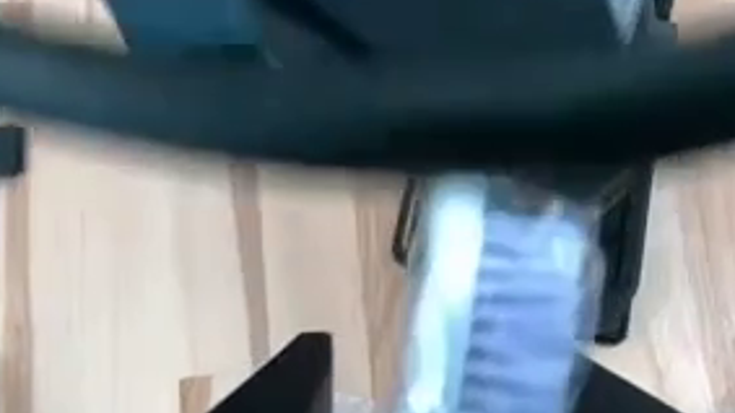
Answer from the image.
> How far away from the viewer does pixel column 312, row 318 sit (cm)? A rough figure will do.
About 37 cm.
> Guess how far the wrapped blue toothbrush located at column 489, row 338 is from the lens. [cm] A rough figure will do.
About 10 cm.
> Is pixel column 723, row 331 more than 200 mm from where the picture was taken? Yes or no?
Yes.
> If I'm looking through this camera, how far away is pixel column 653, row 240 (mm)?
About 346 mm.
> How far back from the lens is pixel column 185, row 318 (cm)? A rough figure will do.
About 38 cm.
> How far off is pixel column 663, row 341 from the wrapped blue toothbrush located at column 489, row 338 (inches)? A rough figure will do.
About 10 in.
